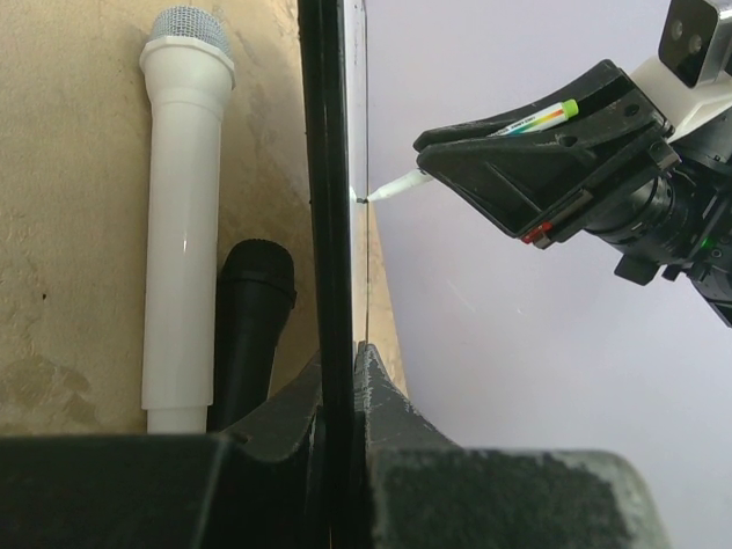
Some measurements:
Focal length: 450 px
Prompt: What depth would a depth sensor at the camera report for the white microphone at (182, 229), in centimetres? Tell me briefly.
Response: About 22.2 centimeters from the camera.

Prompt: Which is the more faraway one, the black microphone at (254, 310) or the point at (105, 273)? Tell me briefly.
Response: the black microphone at (254, 310)

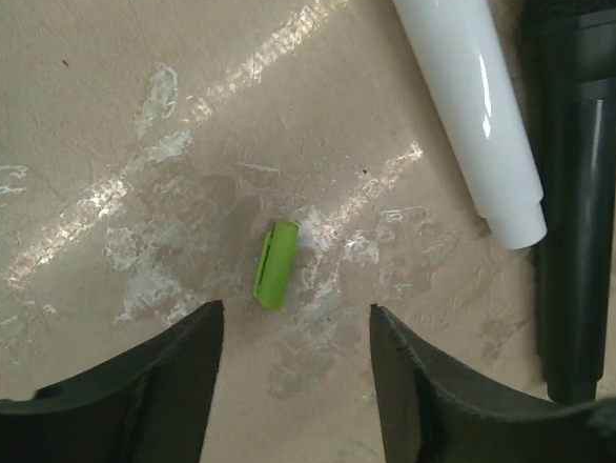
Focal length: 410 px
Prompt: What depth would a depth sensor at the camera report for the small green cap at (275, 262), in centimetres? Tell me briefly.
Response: About 19.2 centimeters from the camera.

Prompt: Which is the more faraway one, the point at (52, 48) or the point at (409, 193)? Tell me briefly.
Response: the point at (409, 193)

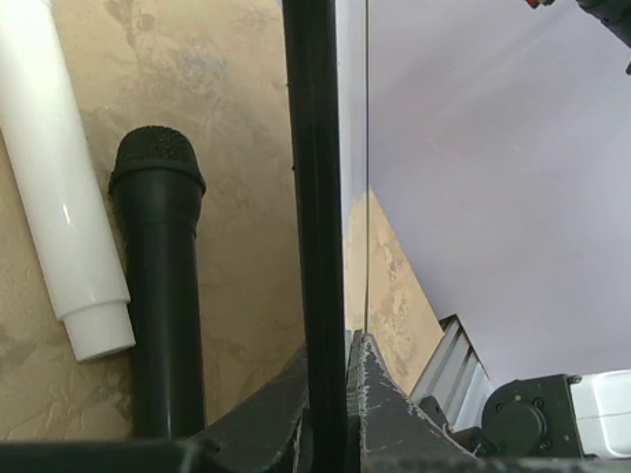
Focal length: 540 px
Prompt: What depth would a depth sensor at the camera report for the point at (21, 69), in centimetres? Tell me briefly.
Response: About 25.7 centimeters from the camera.

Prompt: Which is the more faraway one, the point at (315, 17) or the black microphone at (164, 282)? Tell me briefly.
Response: the black microphone at (164, 282)

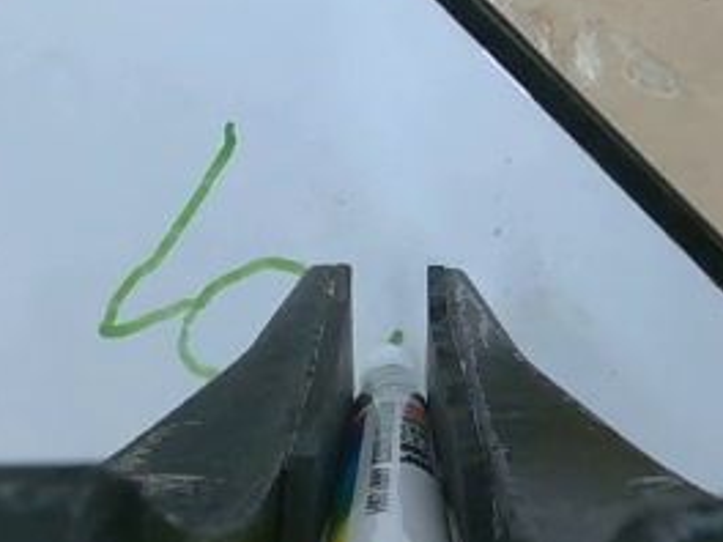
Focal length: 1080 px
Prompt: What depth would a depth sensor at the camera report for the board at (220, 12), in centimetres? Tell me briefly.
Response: About 18.7 centimeters from the camera.

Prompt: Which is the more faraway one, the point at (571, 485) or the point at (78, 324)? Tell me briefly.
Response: the point at (78, 324)

